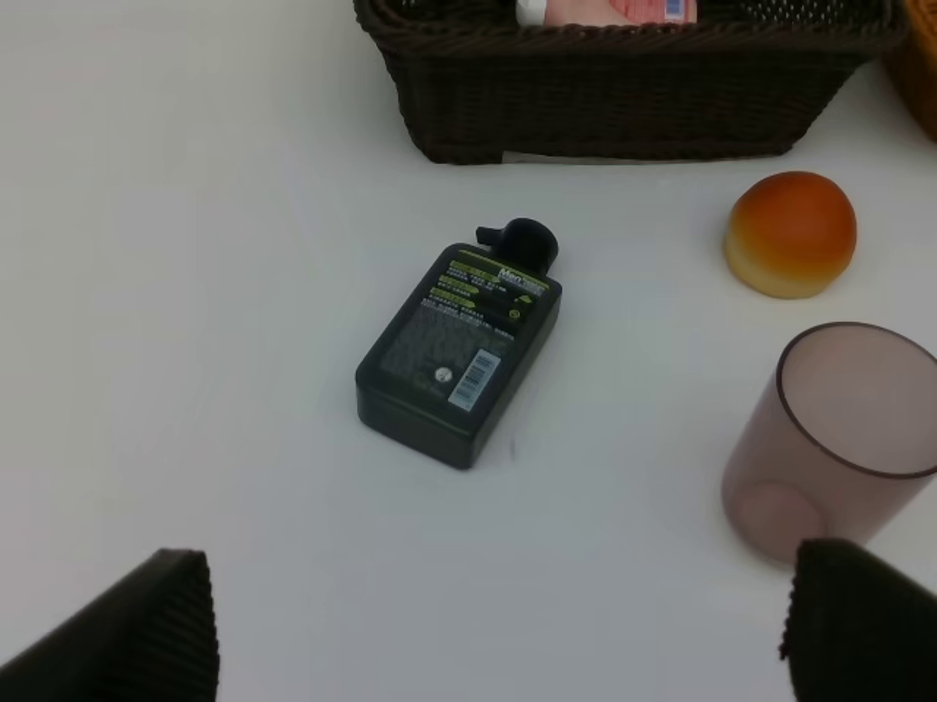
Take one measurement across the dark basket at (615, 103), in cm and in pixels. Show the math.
True size ≈ 24.6 cm
Opposite edges: (394, 82), (844, 82)
Apparent size = 844 - 394 = 450 px
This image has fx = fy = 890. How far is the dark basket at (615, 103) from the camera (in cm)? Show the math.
Distance from the camera = focal length · true size / apparent size = 890 · 24.6 / 450 = 48.7 cm
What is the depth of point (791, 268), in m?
0.465
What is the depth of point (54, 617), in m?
0.360
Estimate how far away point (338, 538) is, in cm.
38.7
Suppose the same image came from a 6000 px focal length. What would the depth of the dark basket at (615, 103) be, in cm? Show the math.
Distance from the camera = focal length · true size / apparent size = 6000 · 24.6 / 450 = 328.0 cm
